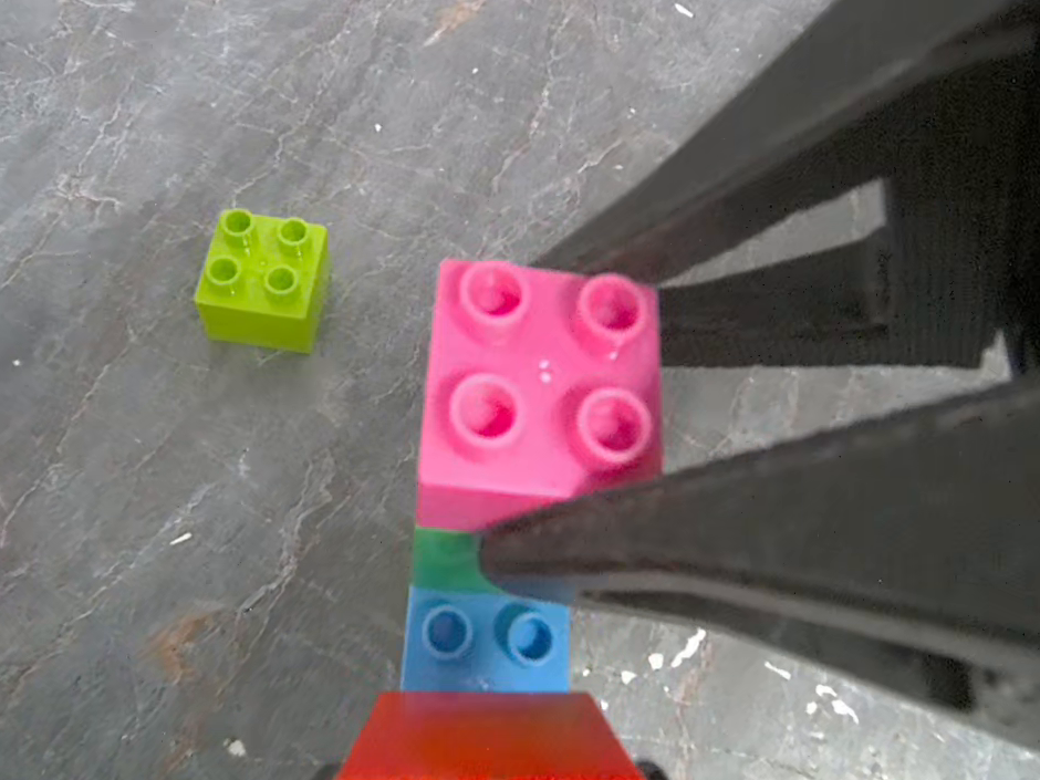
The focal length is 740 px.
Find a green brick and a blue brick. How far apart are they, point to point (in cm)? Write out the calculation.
Green brick: pixel (268, 261), depth ≈ 21.6 cm
Blue brick: pixel (482, 640), depth ≈ 12.5 cm
Gap in the image plane ≈ 9.9 cm
Depth gap = 21.6 - 12.5 = 9.1 cm
Distance = sqrt(gap in the image plane^2 + depth gap^2) = sqrt(9.9^2 + 9.1^2) = 13.4 cm
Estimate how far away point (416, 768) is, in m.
0.077
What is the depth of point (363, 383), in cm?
22.6
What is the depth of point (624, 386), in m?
0.100
